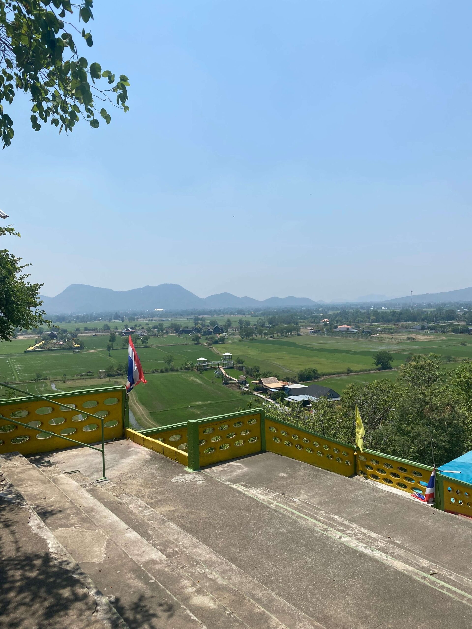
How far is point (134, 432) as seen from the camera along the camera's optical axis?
8.65 metres

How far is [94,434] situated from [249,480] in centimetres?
352

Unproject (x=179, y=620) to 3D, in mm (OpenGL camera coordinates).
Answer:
(-389, -2109, -2781)

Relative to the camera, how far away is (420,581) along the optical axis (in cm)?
411

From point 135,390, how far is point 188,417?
65.0 feet

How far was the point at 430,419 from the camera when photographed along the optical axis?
1953 cm

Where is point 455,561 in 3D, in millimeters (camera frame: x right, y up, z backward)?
(2781, -3130, -5109)

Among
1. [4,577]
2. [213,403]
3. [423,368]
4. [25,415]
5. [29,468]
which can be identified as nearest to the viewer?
[4,577]

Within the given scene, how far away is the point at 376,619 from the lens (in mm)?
3545

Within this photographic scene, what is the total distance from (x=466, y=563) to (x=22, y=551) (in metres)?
5.10

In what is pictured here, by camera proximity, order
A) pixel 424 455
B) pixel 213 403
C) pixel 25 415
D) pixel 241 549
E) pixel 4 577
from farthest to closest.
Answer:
pixel 213 403, pixel 424 455, pixel 25 415, pixel 241 549, pixel 4 577

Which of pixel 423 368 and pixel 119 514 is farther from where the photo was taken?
pixel 423 368

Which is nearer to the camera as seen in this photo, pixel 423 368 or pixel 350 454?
pixel 350 454

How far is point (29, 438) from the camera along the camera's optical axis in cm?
744

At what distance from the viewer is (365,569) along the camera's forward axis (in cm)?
429

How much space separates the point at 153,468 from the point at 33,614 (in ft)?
14.6

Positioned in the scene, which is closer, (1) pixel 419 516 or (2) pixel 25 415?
(1) pixel 419 516

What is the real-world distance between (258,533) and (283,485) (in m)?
1.98

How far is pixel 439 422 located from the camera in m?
19.3

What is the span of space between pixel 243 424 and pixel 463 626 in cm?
516

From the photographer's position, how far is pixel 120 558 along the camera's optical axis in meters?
3.50

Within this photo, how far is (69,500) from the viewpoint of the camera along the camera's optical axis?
183 inches

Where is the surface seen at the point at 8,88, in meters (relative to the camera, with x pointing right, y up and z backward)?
(-2.60, 2.57, -4.59)
